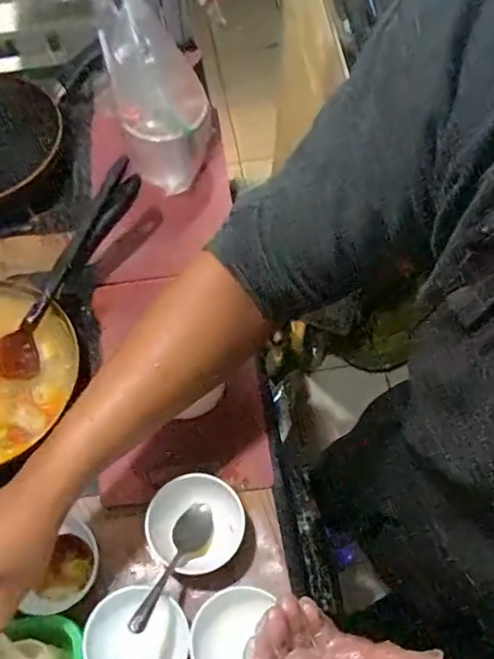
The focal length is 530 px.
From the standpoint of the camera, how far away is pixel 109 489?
0.529 metres

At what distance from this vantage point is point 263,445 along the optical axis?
56.5 centimetres

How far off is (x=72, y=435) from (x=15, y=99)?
593 mm

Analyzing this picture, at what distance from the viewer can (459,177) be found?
261 millimetres

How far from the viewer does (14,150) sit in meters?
0.842

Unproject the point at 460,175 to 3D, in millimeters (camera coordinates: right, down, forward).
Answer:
(93, -61, 259)

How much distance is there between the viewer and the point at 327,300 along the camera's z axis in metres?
0.402

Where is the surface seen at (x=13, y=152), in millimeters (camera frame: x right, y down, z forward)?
(-340, -234, 841)

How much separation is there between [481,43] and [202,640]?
17.90 inches

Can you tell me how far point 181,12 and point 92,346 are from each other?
0.509 m

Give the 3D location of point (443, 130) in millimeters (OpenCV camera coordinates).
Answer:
(87, -82, 270)

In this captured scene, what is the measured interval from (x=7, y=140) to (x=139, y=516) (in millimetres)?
588

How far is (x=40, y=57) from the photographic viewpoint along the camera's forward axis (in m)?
0.976

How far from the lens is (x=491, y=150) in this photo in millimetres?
247

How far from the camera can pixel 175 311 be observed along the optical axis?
1.415 ft

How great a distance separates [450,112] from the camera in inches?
10.39

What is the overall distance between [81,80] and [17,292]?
0.339 metres
